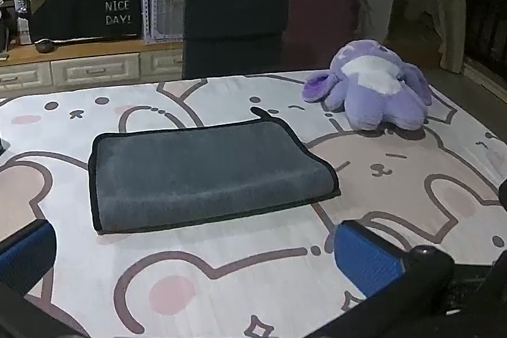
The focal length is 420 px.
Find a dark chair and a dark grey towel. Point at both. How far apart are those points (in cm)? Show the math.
Dark chair: at (236, 18), depth ≈ 138.9 cm
Dark grey towel: at (207, 174), depth ≈ 53.4 cm
Offset across the image ≈ 44.1 cm
Depth offset = 138.9 − 53.4 = 85.5 cm
Straight-line distance = √(offset across the image² + depth offset²) = √(44.1² + 85.5²) = 96.2 cm
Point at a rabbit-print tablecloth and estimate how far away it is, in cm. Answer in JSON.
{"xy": [225, 278], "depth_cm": 41.1}
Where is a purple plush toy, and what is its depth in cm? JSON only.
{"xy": [371, 91], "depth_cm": 63.6}
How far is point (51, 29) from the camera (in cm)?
217.1
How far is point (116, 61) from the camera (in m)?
2.244
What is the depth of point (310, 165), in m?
0.534
